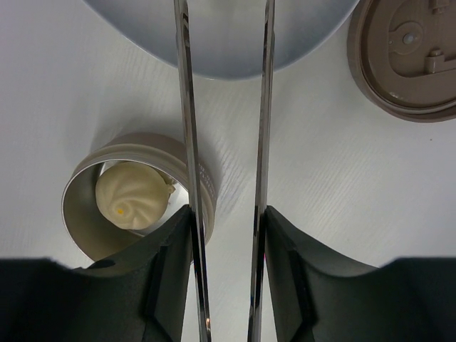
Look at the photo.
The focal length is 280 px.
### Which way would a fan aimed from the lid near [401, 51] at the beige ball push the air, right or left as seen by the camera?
left

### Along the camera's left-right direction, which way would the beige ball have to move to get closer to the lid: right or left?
right

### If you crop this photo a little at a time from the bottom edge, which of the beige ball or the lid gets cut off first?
the beige ball

